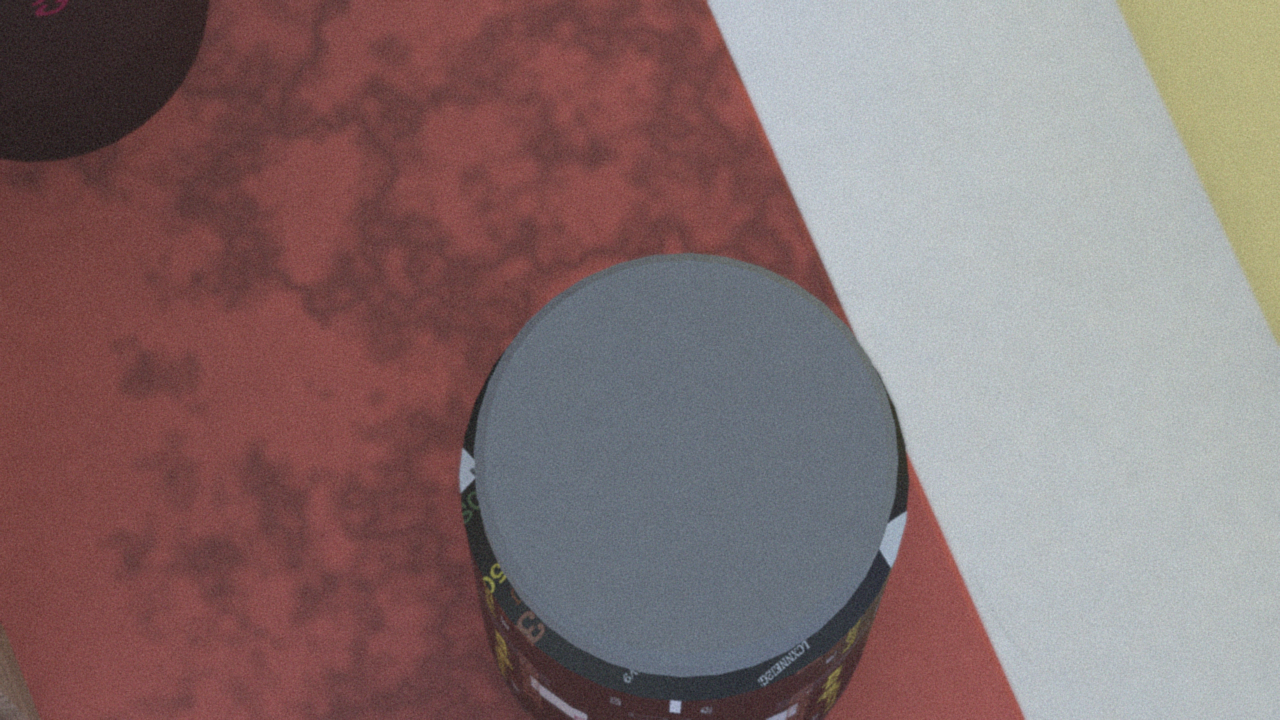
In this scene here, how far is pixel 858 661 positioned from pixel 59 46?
0.209 meters

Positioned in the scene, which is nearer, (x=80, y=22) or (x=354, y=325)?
(x=80, y=22)

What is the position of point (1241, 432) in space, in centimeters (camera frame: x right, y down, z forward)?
(27.1, 3.3, 171.7)

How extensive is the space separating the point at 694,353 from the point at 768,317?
15mm

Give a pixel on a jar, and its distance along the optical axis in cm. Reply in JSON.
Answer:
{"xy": [682, 497], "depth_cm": 68.7}

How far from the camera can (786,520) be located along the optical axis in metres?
0.686

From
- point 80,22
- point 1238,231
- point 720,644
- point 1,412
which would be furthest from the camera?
point 1238,231

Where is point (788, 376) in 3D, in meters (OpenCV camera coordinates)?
(0.027, 0.003, 0.692)

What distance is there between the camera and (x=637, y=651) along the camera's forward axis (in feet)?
2.232

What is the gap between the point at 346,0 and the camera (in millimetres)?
851

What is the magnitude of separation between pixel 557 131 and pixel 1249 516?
0.919 metres

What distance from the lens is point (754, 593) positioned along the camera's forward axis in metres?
0.682

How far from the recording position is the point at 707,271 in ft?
2.288

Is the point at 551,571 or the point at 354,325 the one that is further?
the point at 354,325

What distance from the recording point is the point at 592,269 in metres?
0.836

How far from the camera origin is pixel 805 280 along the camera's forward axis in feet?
2.740

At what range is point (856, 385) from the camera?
69.2 centimetres
